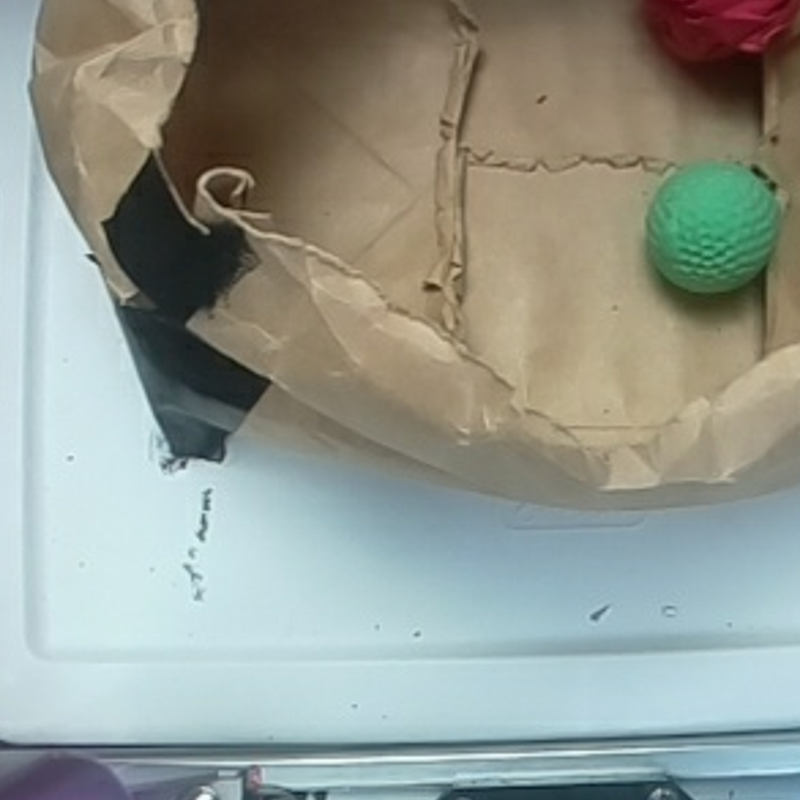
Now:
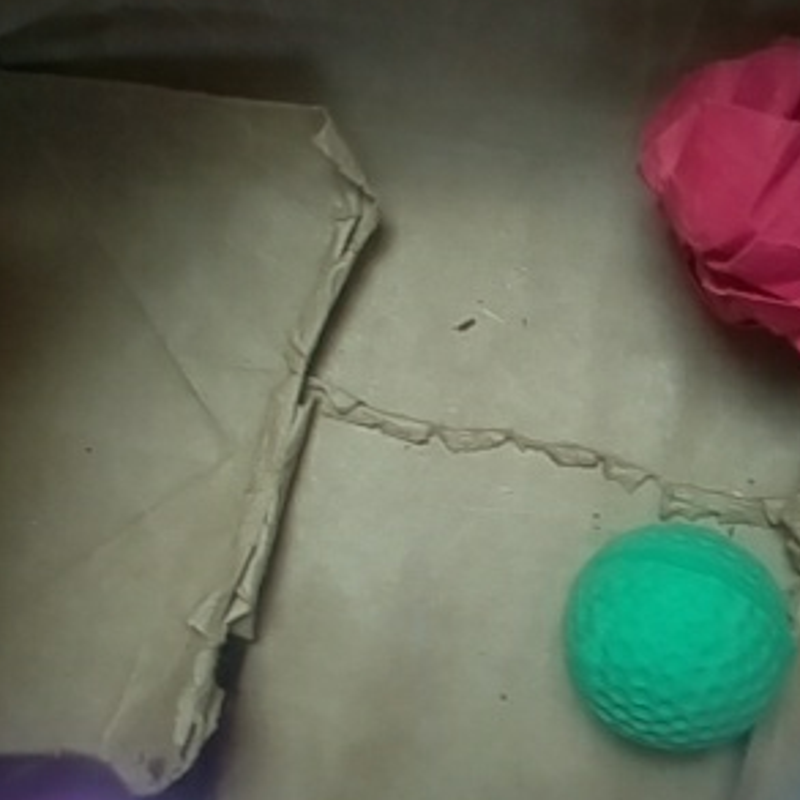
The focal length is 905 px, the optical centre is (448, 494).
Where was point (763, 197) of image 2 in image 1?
out of view
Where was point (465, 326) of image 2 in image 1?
[541, 100]
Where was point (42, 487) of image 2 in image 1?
[301, 242]
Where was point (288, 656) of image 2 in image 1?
[482, 307]
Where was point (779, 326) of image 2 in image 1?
[731, 36]
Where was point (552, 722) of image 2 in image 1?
[648, 313]
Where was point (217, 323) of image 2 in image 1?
[391, 123]
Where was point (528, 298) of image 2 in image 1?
[575, 77]
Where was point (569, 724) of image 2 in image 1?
[658, 313]
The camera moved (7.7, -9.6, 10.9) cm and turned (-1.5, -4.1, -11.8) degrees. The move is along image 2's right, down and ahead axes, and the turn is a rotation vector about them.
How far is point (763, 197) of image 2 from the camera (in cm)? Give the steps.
Match in image 1: out of view, so can't triangulate
Depth by eye ~ 13.5 cm
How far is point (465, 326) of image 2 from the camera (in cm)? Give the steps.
Match in image 1: (541, 100)
Lens distortion: small
Corrected for the turn = (541, 100) rotated by (1.5, 4.1, 11.8) degrees = (692, 101)
Parallax in x = 692 - 465 = 227 px
Pixels from centre = 692 - 448 = 244 px
Depth = (focal length * move right - pixels from centre * move ahead) / parallax = (905 * 7.7 - 244 * 10.9) / 227 = (6968.5 - 2659.6) / 227 = 4308.9 / 227 = 19.0 cm
